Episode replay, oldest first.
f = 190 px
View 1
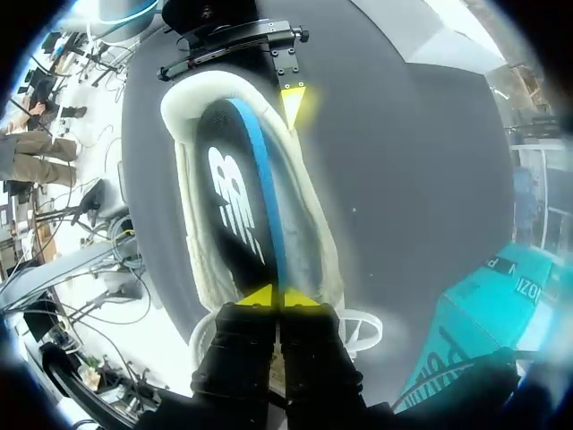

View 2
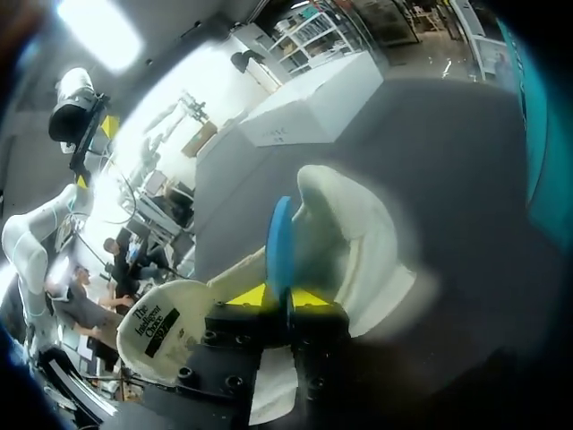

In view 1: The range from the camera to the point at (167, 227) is 19.3 centimetres.
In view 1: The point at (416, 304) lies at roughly 19.4 centimetres from the camera.
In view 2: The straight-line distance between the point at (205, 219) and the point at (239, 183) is 15.2 centimetres.
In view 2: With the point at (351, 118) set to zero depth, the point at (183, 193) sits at 345.2 centimetres.
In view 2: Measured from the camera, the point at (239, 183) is 51.7 centimetres away.
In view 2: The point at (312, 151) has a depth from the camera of 35.7 centimetres.
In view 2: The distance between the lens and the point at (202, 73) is 313.9 centimetres.
